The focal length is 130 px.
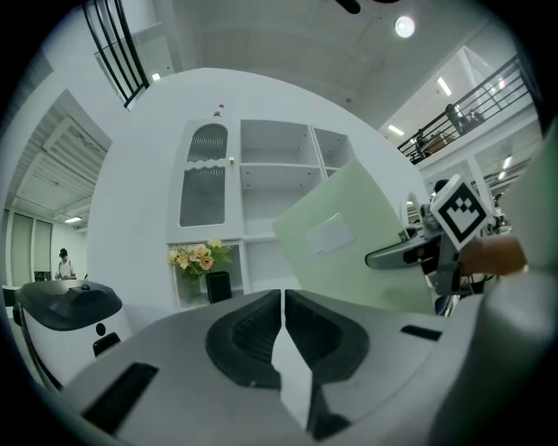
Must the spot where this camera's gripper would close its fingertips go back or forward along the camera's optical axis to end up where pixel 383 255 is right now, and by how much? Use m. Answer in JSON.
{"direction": "forward", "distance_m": 0.052}

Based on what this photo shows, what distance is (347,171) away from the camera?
0.202m

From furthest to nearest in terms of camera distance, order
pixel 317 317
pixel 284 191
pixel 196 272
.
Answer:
pixel 284 191 > pixel 196 272 > pixel 317 317

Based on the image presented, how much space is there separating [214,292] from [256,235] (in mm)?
279

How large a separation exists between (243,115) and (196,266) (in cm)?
117.4

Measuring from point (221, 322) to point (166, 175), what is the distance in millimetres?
1023

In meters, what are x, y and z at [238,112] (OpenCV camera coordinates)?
(-0.355, -0.946, 0.901)

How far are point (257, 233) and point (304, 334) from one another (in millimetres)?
663

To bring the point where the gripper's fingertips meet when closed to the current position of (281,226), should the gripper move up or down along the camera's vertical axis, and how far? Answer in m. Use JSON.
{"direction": "up", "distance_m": 0.045}

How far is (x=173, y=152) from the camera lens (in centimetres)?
71.8

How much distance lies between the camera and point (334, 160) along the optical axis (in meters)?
0.903

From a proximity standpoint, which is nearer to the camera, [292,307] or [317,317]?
[317,317]

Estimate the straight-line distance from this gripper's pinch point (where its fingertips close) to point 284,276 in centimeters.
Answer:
65.5

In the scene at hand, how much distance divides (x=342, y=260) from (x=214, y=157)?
0.609 metres

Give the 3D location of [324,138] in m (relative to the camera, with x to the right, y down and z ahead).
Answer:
(0.299, -0.564, 0.766)

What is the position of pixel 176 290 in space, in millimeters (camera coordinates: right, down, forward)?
(-385, 252, 383)

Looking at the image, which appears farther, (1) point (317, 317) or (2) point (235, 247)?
(2) point (235, 247)

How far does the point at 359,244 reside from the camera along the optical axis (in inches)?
7.79

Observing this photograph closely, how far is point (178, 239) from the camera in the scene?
0.411 metres

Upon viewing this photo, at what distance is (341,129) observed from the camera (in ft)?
3.666

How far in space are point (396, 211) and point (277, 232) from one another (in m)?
1.383

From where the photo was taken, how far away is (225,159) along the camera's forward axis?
0.508 meters

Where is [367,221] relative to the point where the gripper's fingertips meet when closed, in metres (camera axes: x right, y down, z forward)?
(0.133, -0.056, 0.080)

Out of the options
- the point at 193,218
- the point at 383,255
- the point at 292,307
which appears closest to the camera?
the point at 292,307

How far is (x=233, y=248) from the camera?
1.605ft

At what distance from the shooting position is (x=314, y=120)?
105.5cm

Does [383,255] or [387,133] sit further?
[387,133]
